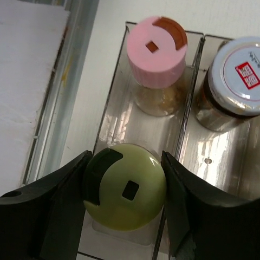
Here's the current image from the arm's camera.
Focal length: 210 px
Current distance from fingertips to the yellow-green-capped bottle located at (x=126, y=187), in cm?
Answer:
4.0 cm
